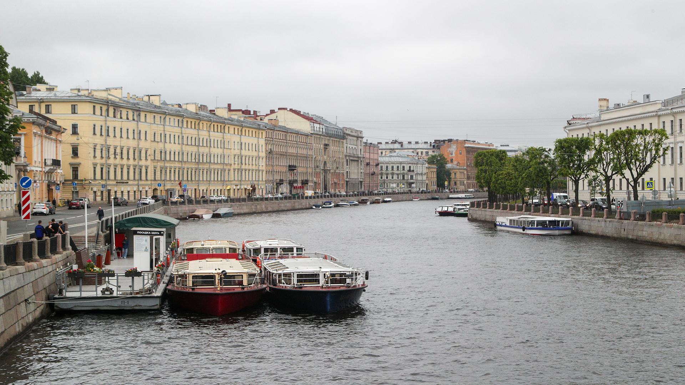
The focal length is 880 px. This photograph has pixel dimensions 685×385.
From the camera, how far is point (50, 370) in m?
20.1

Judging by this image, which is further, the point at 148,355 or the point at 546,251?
the point at 546,251

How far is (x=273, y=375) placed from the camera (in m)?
20.3

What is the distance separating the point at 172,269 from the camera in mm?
29656

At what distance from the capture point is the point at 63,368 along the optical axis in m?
20.5

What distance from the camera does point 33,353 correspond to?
835 inches

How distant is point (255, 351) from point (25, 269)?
6.20 metres

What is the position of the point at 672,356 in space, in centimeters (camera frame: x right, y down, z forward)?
(830, 412, 2208)

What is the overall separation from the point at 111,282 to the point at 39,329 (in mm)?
4024

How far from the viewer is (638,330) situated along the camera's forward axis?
82.7 feet

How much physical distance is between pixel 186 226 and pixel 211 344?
50892 millimetres

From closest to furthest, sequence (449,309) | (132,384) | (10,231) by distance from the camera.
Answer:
(132,384) → (449,309) → (10,231)

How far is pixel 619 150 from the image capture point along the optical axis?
198 feet

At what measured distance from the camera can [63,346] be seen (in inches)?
872

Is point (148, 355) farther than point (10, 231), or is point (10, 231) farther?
point (10, 231)

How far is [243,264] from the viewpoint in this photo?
29.1 meters

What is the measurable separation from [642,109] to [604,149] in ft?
70.3

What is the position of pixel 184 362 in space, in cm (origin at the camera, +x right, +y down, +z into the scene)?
(-385, 413, 2139)

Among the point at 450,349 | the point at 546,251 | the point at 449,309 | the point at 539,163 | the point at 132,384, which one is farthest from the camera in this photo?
the point at 539,163

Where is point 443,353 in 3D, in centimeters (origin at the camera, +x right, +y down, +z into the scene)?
(260, 415, 2255)

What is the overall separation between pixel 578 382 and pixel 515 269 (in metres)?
20.4

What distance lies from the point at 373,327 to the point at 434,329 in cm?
179

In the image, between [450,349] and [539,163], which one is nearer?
[450,349]
